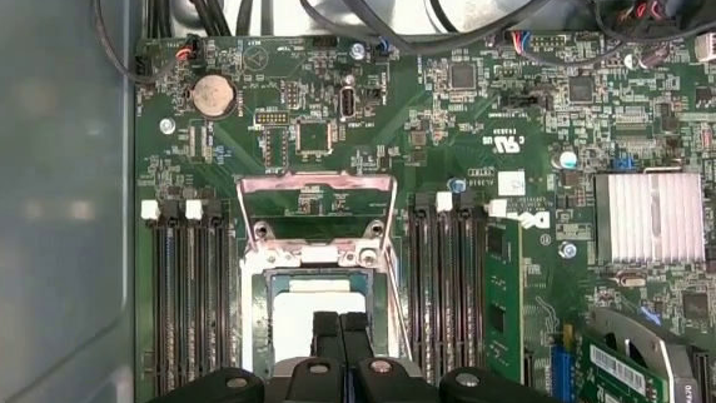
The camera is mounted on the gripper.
<question>Hey, how wide's the silver heat sink? Use centimeters.</question>
<answer>4.8 centimeters</answer>
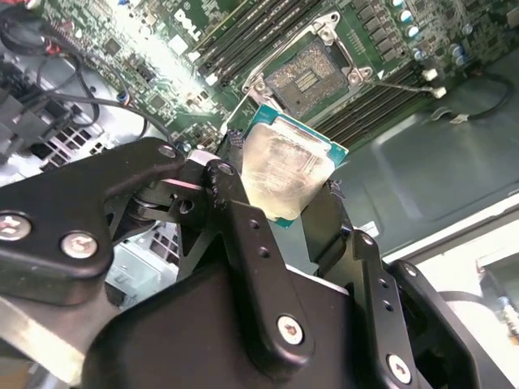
<question>Hey, how wide's the socket? Use centimeters.</question>
<answer>6.6 centimeters</answer>
